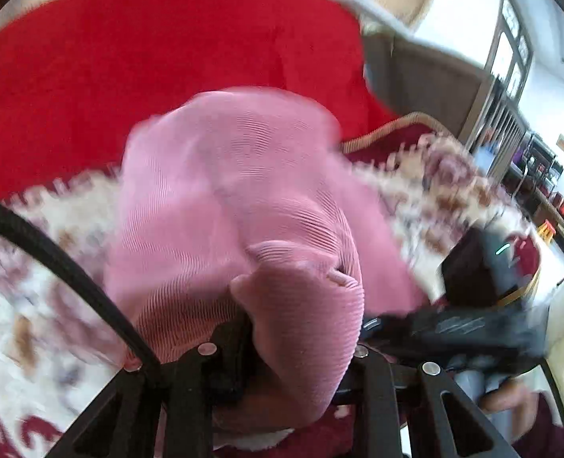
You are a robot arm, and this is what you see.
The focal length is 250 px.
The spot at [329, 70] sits 19.9 in from the camera.
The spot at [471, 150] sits 28.9 in from the camera.
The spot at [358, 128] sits 22.5 in from the camera.
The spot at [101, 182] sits 10.2 in from the camera.
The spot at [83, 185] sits 9.9 in from the camera.
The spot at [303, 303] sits 2.6 in from the camera.
